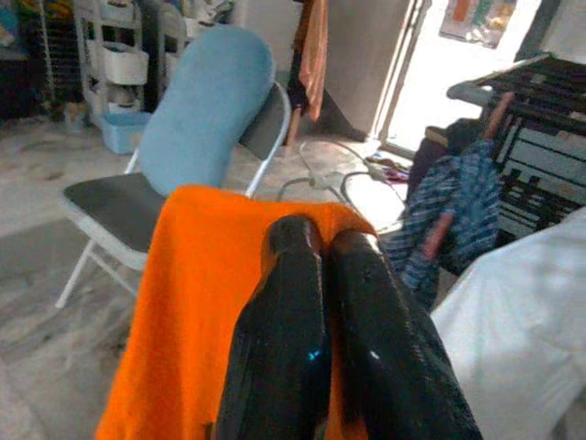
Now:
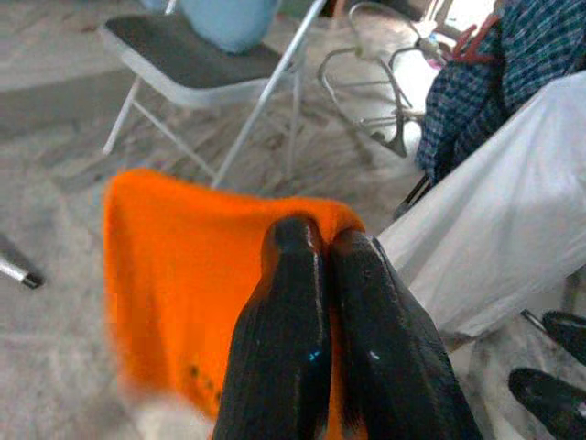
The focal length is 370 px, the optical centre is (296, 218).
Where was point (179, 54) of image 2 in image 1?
[136, 215]
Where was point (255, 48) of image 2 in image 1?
hidden
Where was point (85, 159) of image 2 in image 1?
[35, 316]
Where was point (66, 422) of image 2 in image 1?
out of view
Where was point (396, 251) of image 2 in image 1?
hidden
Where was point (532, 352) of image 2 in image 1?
out of view
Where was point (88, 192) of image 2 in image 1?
[34, 357]
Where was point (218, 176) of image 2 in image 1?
hidden
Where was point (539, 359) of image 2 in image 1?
out of view
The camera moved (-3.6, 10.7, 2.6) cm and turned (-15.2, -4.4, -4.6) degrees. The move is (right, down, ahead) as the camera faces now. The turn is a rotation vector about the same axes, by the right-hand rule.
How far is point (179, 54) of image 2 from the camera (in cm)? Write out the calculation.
In image 1: (136, 215)
Lens distortion: small
Without the rotation = (136, 215) rotated by (15.2, 4.4, 4.6) degrees = (168, 104)
Parallax in y = 104 - 54 = 50 px
Pixels from centre = 104 - 218 = -114 px
Depth = (focal length · move down - pixels from centre · move ahead) / parallax = (370 · 10.7 - (-114) · 2.6) / 50 = (3959 - (-296.4)) / 50 = 4255.4 / 50 = 85.1 cm
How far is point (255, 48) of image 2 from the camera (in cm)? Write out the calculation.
In image 1: hidden, so can't triangulate
Depth by eye ≈ 95.8 cm
